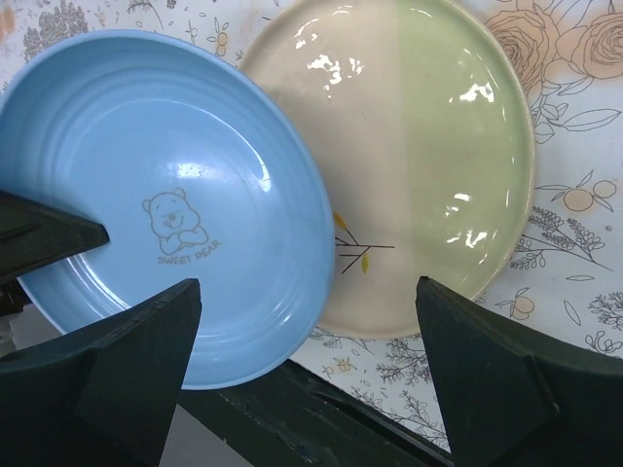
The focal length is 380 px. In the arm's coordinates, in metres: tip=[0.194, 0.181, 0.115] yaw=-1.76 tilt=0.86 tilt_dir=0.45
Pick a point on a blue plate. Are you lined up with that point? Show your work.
Blue plate: pixel (132, 131)
Where the gripper would land if lowered straight down: (403, 241)
Offset right in the picture ~ -0.118 m
Offset up in the picture ~ 0.062 m
Picture right, in the arm's axes = (cos(yaw), sin(yaw)) = (cos(-1.76), sin(-1.76)) = (-0.188, -0.982)
Picture up, in the arm's axes = (-sin(yaw), cos(yaw)) = (0.982, -0.188)
Move = offset right * picture right + offset up * picture up = -0.118 * (-0.188, -0.982) + 0.062 * (0.982, -0.188) = (0.083, 0.104) m
Goal = tip + move = (0.194, 0.181) + (0.083, 0.104) = (0.277, 0.285) m
Distance to move = sqrt(0.083**2 + 0.104**2) = 0.133 m
Lined up (within 0.02 m)? 0.133 >= 0.02, so no
